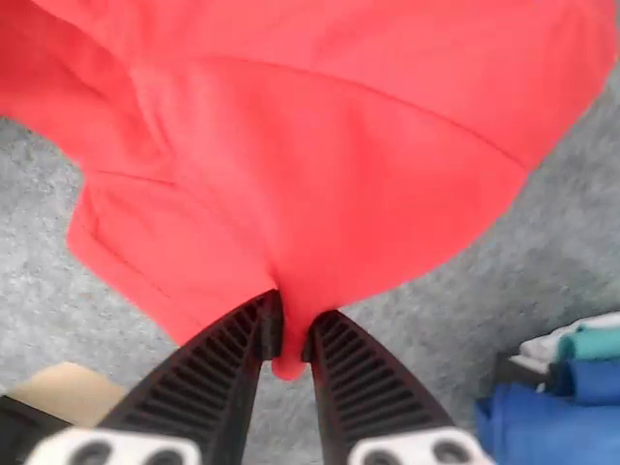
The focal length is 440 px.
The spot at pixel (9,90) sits 18.4 centimeters from the camera.
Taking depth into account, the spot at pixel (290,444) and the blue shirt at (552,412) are 15.5 centimeters apart.
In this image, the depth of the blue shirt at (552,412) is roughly 19.6 centimeters.
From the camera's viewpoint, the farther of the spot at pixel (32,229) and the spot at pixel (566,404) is the spot at pixel (32,229).
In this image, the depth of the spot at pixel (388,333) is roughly 24.6 centimeters.
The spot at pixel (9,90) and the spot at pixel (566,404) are 27.5 centimeters apart.
